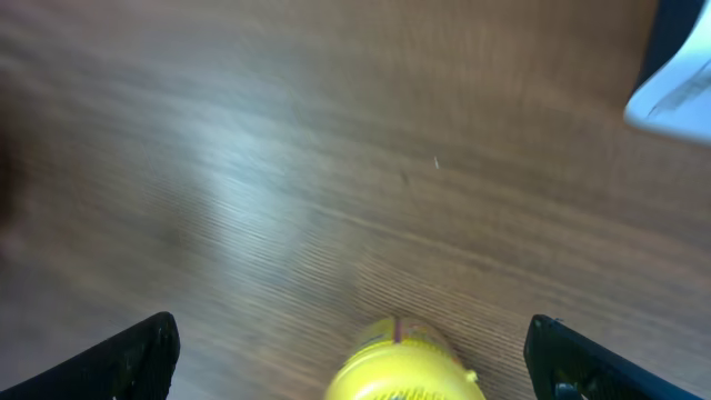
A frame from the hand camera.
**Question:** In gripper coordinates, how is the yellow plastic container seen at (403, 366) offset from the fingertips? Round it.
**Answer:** Right by 2 cm, down by 2 cm and forward by 1 cm

